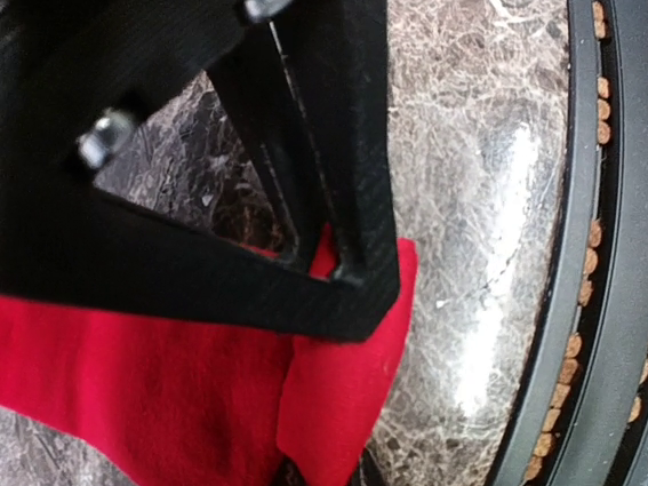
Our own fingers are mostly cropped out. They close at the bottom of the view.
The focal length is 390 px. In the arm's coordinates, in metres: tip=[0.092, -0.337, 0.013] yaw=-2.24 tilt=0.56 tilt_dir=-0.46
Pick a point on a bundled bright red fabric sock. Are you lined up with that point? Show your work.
Bundled bright red fabric sock: at (196, 407)
Spot straight below the gripper: (328, 462)
Gap right in the image ~ -0.036 m
Gap up in the image ~ 0.013 m
Image right, in the arm's axes = (cos(yaw), sin(yaw)) = (cos(-2.24), sin(-2.24)) = (-0.620, -0.784)
Image up, in the arm's axes = (-sin(yaw), cos(yaw)) = (0.784, -0.620)
Move = gap right * image right + gap up * image up = -0.036 * (-0.620, -0.784) + 0.013 * (0.784, -0.620) = (0.033, 0.020) m
Goal = tip + move = (0.092, -0.337) + (0.033, 0.020) = (0.125, -0.317) m
Length of the move = sqrt(0.033**2 + 0.020**2) = 0.039 m
Lined up (within 0.02 m)? 0.039 >= 0.02, so no
